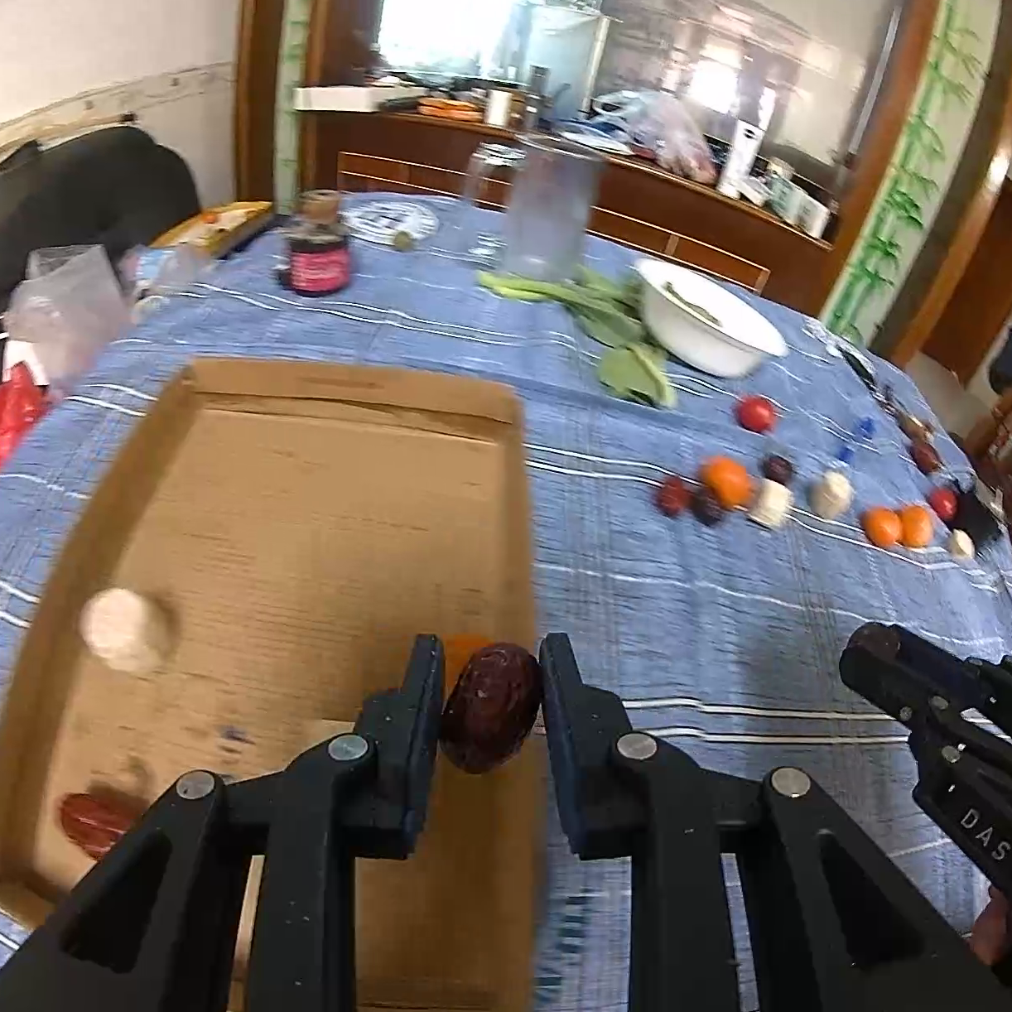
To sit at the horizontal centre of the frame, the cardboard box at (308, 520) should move right.
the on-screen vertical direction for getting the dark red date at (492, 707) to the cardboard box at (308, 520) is up
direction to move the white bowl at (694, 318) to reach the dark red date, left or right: left
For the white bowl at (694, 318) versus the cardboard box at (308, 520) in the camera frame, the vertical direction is up.
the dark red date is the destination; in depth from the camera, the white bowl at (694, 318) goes closer
